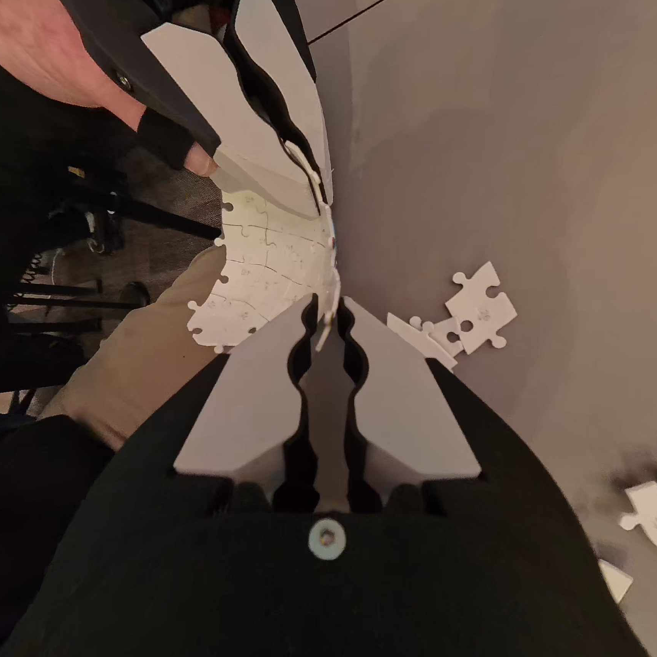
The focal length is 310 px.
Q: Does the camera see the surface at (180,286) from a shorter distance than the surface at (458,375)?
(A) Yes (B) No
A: B
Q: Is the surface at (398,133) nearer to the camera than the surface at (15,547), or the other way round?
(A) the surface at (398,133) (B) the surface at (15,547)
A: A
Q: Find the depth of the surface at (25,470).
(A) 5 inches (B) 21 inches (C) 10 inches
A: C
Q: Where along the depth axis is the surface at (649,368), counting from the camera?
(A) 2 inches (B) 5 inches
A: B
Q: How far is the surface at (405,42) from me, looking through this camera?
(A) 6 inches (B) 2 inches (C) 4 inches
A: A
